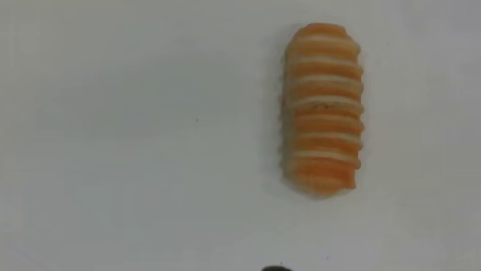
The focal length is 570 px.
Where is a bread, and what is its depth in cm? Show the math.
Pixel: (323, 108)
Edge pixels: (320, 23), (326, 194)
Size in pixels = sqrt((326 - 320)^2 + (194 - 23)^2) = 171 px
Real size ≈ 15.0 cm
Depth = focal length * real size / size in pixels = 570 * 15.0 / 171 = 50.0 cm
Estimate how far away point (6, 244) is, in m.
0.48
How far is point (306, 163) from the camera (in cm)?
45.0
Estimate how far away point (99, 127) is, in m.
0.50
